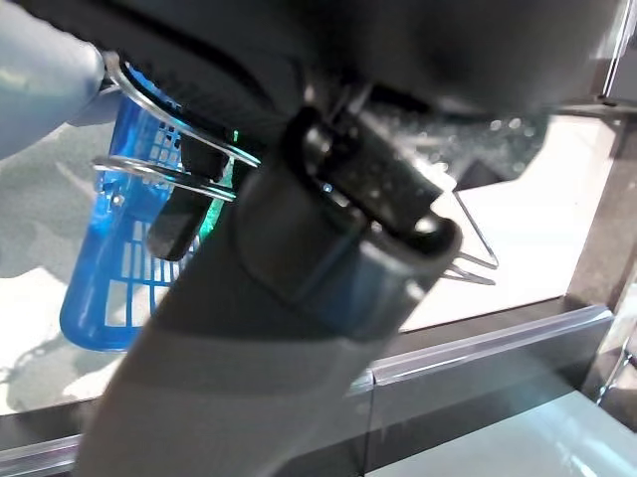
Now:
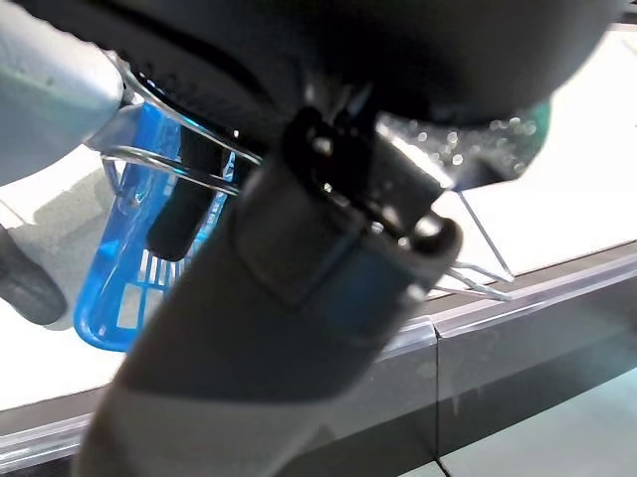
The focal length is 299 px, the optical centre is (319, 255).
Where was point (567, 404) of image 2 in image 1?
[478, 434]
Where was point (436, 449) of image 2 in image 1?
[363, 467]
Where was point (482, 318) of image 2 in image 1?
[414, 368]
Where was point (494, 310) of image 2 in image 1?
[425, 361]
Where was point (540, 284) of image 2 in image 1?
[469, 338]
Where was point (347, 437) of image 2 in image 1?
[290, 459]
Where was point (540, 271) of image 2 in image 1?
[477, 319]
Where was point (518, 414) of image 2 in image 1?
[435, 440]
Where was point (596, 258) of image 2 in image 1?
[522, 314]
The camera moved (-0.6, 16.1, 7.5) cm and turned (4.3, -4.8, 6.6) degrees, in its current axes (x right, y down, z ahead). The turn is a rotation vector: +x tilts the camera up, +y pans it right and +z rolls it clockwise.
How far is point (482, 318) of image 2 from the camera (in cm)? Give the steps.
Match in image 1: (414, 368)
Lens distortion: small
Without the rotation = (414, 368) rotated by (-4.3, 4.8, -6.6) degrees = (461, 385)
Disparity in y = 385 − 318 = 67 px
Pixels from centre = 385 − 255 = 130 px
Depth = (focal length × move down − pixels from centre × move ahead) ÷ disparity = (299 × 16.1 − 130 × 7.5) ÷ 67 = (4813.9 − 975) ÷ 67 = 3838.9 ÷ 67 = 57.3 cm
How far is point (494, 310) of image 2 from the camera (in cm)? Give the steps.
Match in image 1: (425, 361)
Lens distortion: small
Without the rotation = (425, 361) rotated by (-4.3, 4.8, -6.6) degrees = (472, 376)
Disparity in y = 376 − 310 = 66 px
Pixels from centre = 376 − 255 = 121 px
Depth = (focal length × move down − pixels from centre × move ahead) ÷ disparity = (299 × 16.1 − 121 × 7.5) ÷ 66 = (4813.9 − 907.5) ÷ 66 = 3906.4 ÷ 66 = 59.2 cm
